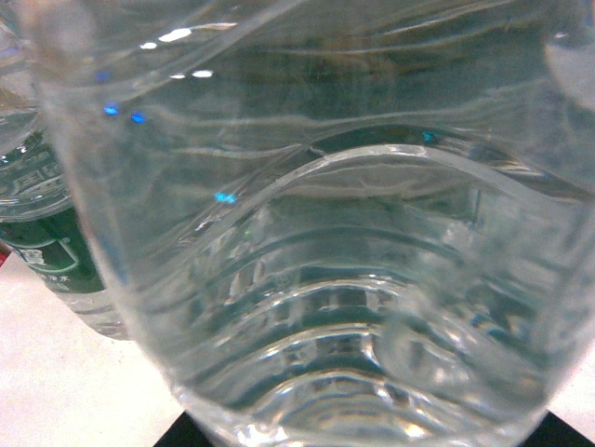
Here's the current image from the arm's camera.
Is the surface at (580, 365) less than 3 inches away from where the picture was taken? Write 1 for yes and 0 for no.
0
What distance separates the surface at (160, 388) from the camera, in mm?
Close to 212 millimetres.
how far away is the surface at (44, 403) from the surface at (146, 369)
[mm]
My estimate is 59 millimetres.
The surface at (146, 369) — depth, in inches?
Roughly 8.7 inches from the viewpoint.
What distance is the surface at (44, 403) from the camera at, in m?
Approximately 0.213 metres.
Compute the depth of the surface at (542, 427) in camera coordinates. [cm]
6.9 centimetres.
